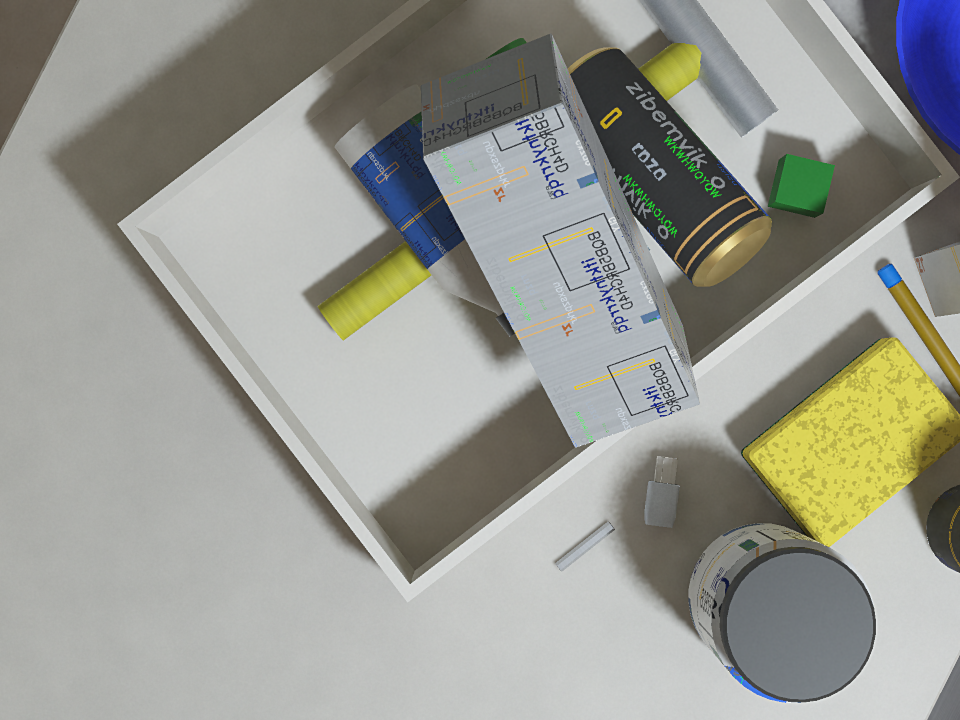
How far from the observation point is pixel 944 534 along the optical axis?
1.022 m

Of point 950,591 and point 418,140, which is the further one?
point 950,591

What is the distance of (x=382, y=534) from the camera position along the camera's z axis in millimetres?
1044

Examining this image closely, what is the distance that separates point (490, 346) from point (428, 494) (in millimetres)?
94

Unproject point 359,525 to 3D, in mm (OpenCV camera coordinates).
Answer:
(-66, 90, 994)

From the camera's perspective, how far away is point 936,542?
3.423 feet

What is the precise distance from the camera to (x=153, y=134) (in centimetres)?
107.2

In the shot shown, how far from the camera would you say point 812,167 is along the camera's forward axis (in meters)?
1.040

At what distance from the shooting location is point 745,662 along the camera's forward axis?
3.070 ft

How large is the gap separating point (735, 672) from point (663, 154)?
0.894 ft

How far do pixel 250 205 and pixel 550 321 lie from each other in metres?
0.235

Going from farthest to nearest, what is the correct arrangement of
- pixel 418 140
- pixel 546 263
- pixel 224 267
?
pixel 224 267 → pixel 418 140 → pixel 546 263

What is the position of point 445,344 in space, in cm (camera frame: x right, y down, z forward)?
(-2.0, -0.9, 106.7)

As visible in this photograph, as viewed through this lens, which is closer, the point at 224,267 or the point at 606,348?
the point at 606,348

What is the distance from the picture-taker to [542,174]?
0.869m

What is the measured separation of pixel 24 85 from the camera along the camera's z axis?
142.2 centimetres

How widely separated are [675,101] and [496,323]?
167 millimetres
